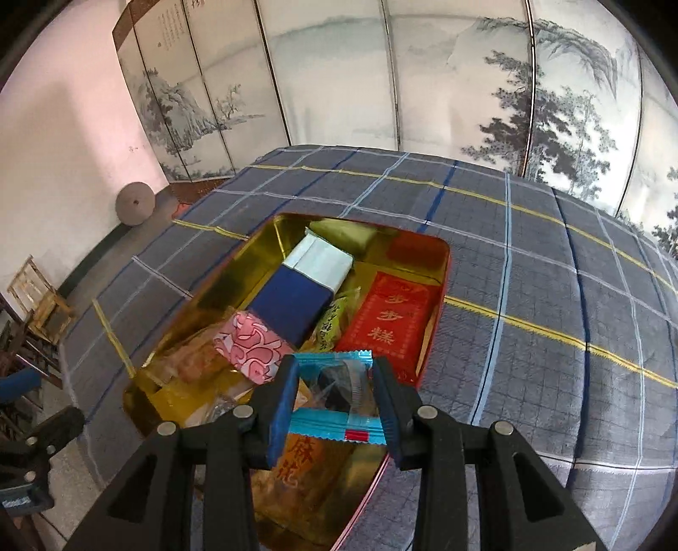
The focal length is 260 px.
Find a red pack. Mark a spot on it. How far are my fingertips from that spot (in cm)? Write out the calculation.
Where the fingertips would meet: pixel (336, 365), depth: about 12.9 cm
Red pack: pixel (389, 324), depth: about 18.4 cm
Ahead = object depth - fingertip depth = 18.4 - 12.9 = 5.5 cm
Right of the fingertips: about 3.9 cm
Down from the fingertips: about -1.4 cm
Total distance = sqrt(ahead^2 + right^2 + down^2) = sqrt(5.5^2 + 3.9^2 + (-1.4)^2) = 6.9 cm
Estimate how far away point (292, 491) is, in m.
0.107
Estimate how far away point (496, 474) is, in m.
0.048
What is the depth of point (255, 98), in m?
0.919
